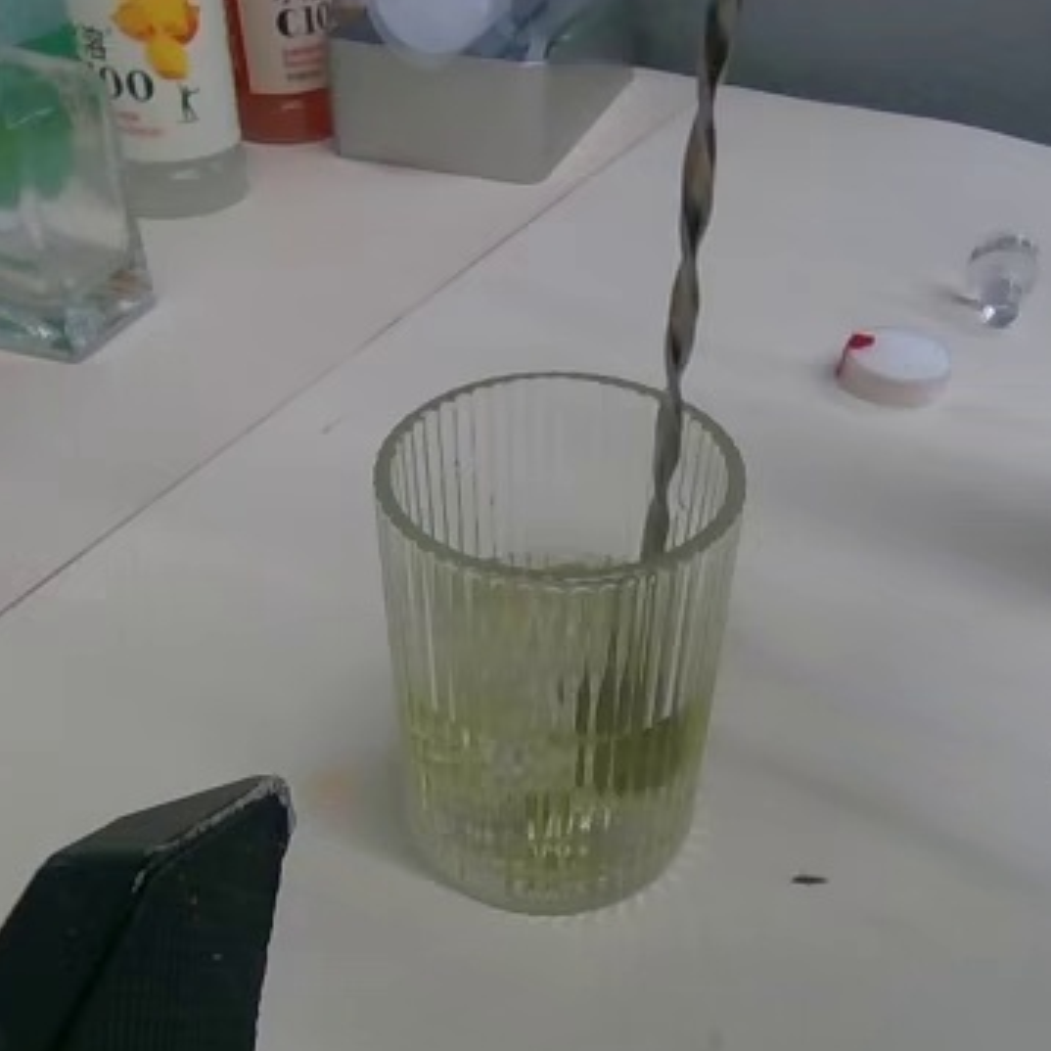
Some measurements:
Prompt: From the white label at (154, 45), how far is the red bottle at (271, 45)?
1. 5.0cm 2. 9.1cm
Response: 2.

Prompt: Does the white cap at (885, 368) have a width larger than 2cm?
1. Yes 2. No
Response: 1.

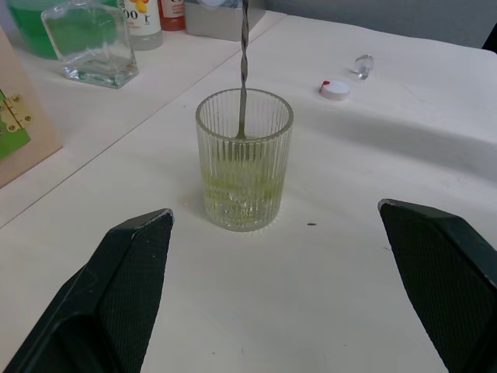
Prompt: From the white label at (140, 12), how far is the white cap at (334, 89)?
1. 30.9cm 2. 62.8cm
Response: 1.

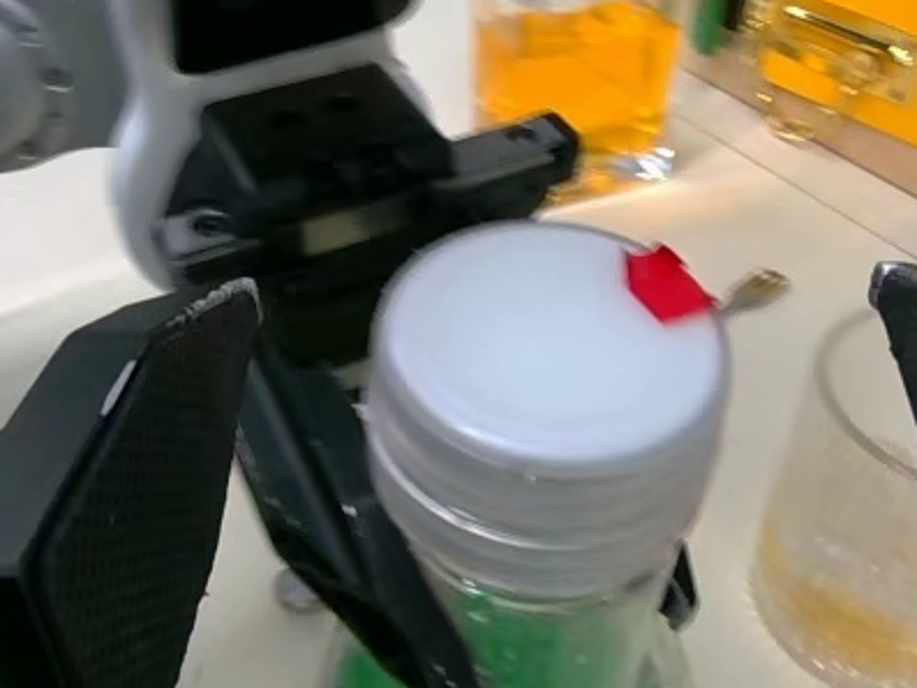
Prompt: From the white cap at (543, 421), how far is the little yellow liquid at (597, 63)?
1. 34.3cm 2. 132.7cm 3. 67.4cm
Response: 1.

